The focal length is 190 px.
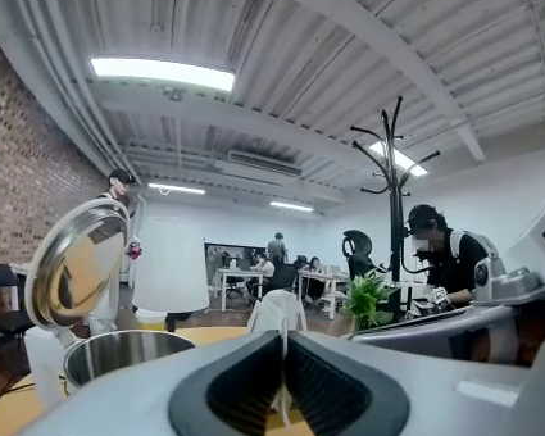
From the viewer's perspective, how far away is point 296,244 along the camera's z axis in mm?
4724

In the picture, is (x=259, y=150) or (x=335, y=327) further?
(x=259, y=150)

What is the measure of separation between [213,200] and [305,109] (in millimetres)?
3183

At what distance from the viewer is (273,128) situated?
8.166 feet

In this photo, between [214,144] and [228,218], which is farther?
[228,218]

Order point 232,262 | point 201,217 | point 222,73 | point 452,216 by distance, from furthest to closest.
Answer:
point 201,217 → point 232,262 → point 452,216 → point 222,73

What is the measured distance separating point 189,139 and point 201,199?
6.093 feet

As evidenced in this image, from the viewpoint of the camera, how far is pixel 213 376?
0.056 m

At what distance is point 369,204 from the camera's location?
13.086ft

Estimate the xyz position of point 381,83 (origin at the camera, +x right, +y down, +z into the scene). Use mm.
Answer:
(1205, -1539, 1806)

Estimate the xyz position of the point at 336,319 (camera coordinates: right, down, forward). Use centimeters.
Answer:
(121.3, 191.6, 325.6)

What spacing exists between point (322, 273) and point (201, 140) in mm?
3493

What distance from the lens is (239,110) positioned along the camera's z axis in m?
2.338

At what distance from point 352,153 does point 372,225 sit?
171.8 centimetres

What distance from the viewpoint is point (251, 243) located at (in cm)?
468.8

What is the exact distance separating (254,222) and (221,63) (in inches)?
136.06

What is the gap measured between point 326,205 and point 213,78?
3.910m

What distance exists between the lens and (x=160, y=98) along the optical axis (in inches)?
77.98

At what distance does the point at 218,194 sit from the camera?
186.23 inches

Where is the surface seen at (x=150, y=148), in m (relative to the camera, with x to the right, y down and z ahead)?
(-2.265, -1.339, 3.241)

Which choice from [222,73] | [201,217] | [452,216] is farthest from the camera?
[201,217]

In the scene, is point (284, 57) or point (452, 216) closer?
point (284, 57)

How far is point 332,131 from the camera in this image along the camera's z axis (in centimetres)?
280.5
